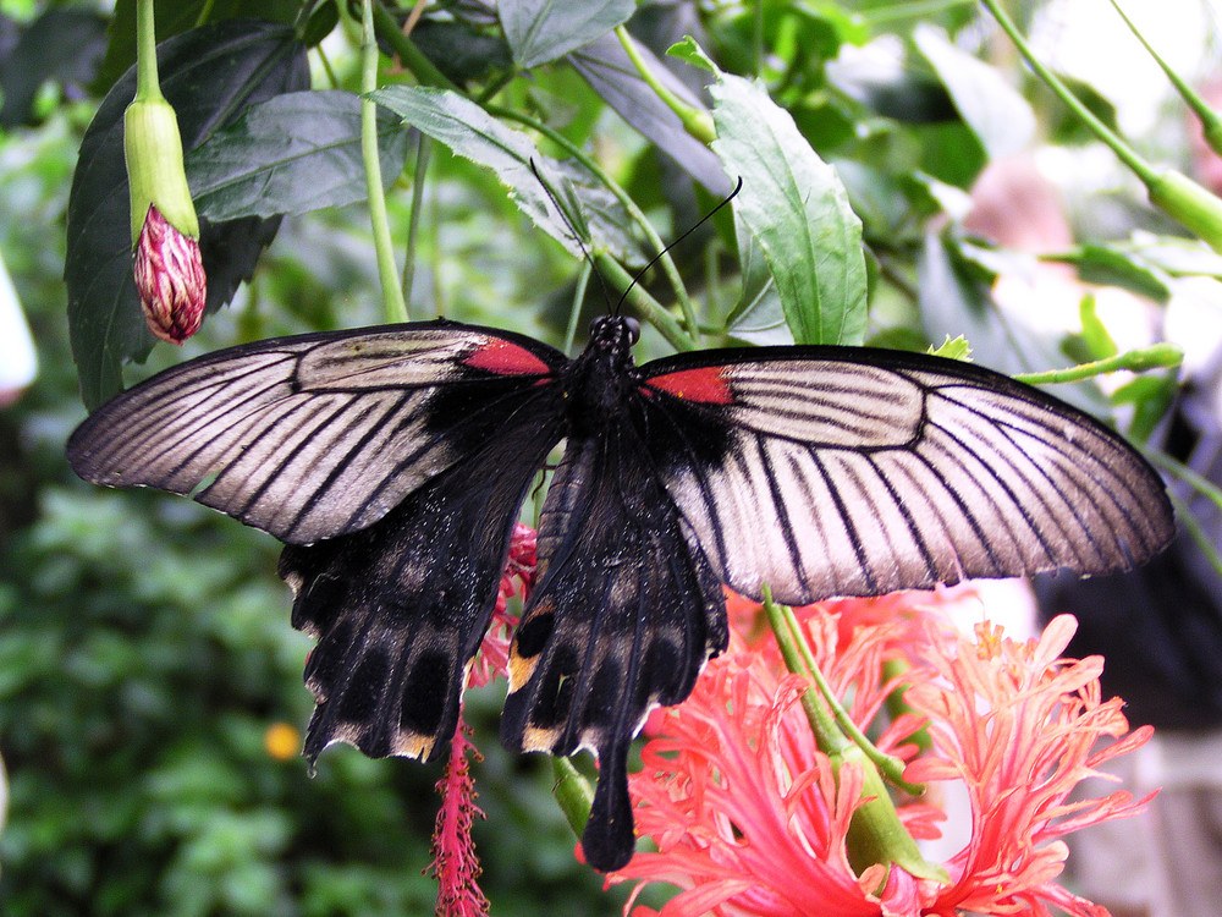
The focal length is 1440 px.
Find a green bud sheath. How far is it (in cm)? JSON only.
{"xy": [157, 166], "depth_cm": 16.7}
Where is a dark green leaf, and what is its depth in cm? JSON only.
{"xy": [104, 190], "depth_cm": 19.5}
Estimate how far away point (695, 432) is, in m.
0.17
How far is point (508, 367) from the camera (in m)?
0.18
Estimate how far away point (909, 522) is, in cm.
15.9
